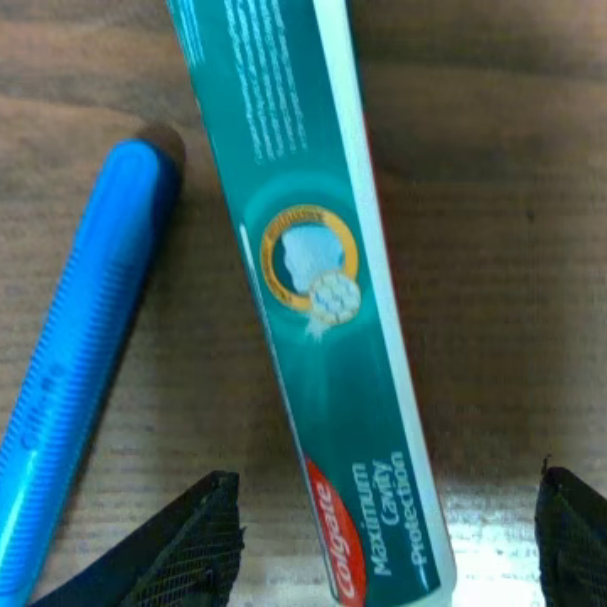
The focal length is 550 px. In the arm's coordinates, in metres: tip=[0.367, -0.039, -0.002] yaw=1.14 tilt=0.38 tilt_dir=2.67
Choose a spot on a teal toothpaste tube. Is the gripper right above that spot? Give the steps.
Teal toothpaste tube: at (265, 48)
Going straight down, the gripper lands at: (371, 498)
Error right in the image ≈ -0.015 m
Error up in the image ≈ 0.071 m
Image right, in the arm's axes = (cos(yaw), sin(yaw)) = (cos(1.14), sin(1.14)) = (0.418, 0.909)
Image up, in the arm's axes = (-sin(yaw), cos(yaw)) = (-0.909, 0.418)
Move = error right × image right + error up × image up = -0.015 × (0.418, 0.909) + 0.071 × (-0.909, 0.418) = (-0.071, 0.016) m
Target = tip + move = (0.367, -0.039) + (-0.071, 0.016) = (0.296, -0.023) m
Length of the move = √((-0.071)² + 0.016²) = 0.073 m
Lined up (within 0.02 m)? 0.073 ≥ 0.02, so no
